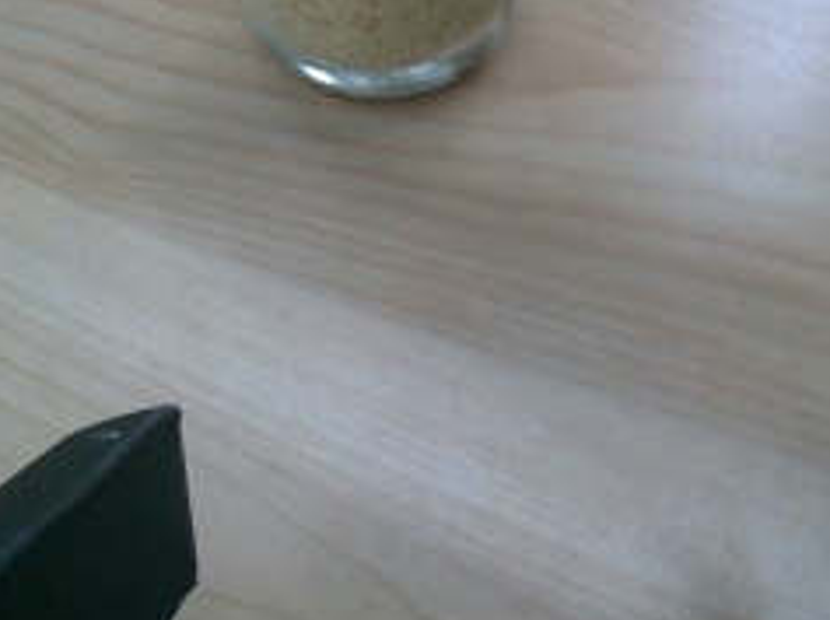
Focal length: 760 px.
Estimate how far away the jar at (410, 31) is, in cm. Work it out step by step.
True span ≈ 4.9 cm
Endpoints: (257, 31), (502, 31)
Apparent span = 502 − 257 = 245 px
Depth = focal length × true span / apparent span = 760 × 4.9 / 245 = 15.2 cm
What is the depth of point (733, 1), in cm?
18.1
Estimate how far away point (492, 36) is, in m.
0.156
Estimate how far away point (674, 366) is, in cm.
13.8
